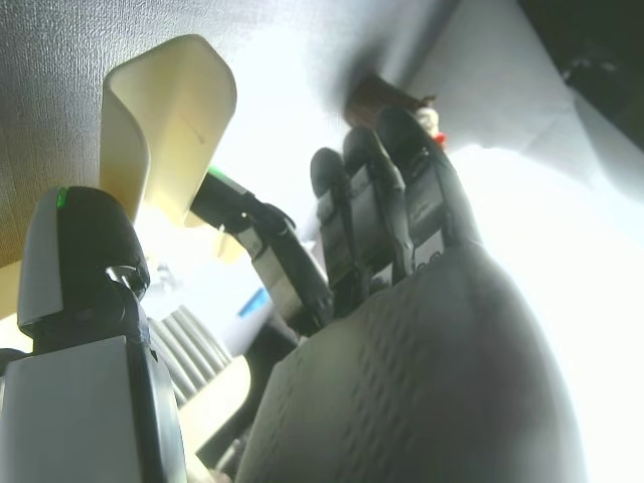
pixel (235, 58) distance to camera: 14.1 cm
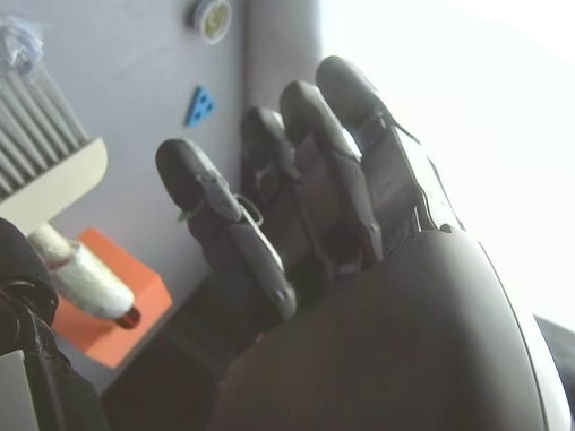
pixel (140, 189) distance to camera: 40.9 cm
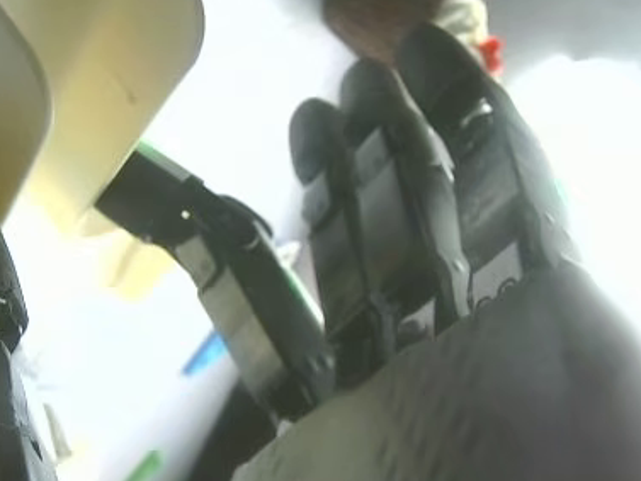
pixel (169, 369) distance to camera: 39.8 cm
